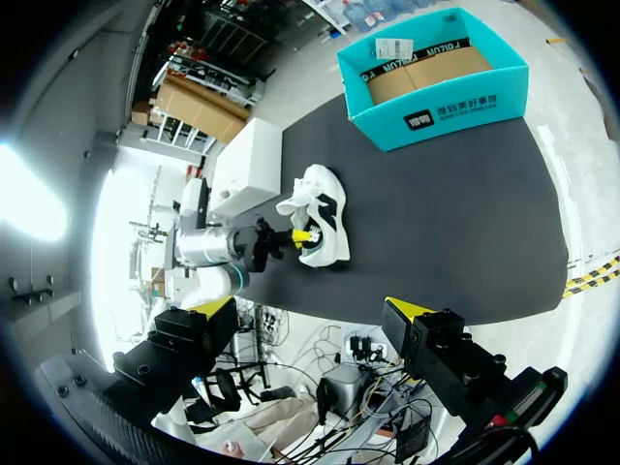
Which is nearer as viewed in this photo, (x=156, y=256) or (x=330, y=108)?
(x=330, y=108)

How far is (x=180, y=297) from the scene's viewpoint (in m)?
3.11

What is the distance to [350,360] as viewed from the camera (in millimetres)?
1094

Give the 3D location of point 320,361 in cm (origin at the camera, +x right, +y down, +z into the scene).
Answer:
(6.7, 107.4, 140.2)

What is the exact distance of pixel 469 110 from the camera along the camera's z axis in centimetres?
26.2

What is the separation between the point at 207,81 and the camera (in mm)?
2459

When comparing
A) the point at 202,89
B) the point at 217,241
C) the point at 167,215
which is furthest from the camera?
the point at 167,215

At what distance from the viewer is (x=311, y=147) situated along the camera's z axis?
0.66 metres

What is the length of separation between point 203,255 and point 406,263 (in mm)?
503

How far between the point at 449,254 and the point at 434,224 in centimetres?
6.9

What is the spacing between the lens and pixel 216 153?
166.63 inches

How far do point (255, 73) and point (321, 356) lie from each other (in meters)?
4.53

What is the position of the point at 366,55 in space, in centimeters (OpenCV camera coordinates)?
(15.5, -48.8, 40.9)

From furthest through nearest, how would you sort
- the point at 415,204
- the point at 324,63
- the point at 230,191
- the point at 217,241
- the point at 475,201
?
the point at 324,63, the point at 230,191, the point at 217,241, the point at 415,204, the point at 475,201

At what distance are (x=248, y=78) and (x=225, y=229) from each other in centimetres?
384.0

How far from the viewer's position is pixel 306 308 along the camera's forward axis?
57.8 cm

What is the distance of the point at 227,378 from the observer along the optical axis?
166.6cm

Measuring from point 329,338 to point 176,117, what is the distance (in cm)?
420.5

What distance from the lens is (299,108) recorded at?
2194 mm

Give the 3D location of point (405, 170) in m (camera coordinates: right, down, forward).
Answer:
(0.215, -0.135, 0.424)

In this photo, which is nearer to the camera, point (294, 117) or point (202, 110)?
point (294, 117)

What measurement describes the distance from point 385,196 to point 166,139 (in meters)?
5.74

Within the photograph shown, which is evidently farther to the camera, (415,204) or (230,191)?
(230,191)
